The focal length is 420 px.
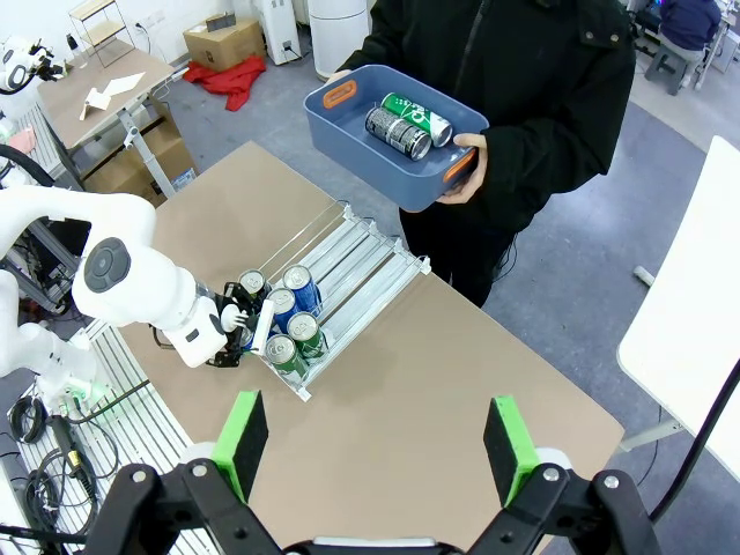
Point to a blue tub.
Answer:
(347, 133)

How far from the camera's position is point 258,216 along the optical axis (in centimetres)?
97.8

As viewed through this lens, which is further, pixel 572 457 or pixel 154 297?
pixel 572 457

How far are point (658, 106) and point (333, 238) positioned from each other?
3151 millimetres

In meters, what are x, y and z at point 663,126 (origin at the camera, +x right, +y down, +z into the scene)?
(2.201, -1.218, 2.381)

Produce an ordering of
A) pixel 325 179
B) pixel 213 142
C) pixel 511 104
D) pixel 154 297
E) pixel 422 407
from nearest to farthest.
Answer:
pixel 154 297
pixel 511 104
pixel 422 407
pixel 325 179
pixel 213 142

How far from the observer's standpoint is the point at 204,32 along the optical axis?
259.7cm

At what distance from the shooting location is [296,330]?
2.215ft

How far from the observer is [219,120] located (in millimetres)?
2510

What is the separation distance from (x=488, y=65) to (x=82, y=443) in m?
1.251

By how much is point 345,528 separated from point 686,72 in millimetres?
4090

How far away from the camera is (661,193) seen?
2.071 meters

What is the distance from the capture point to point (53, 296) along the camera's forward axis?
1.739 m

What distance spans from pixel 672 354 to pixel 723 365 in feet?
0.563

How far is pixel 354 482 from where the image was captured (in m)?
0.683

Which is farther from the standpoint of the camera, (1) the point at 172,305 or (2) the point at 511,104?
(2) the point at 511,104

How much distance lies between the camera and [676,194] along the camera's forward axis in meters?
2.064

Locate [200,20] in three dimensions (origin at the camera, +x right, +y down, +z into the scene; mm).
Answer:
(-1418, -2276, 2792)
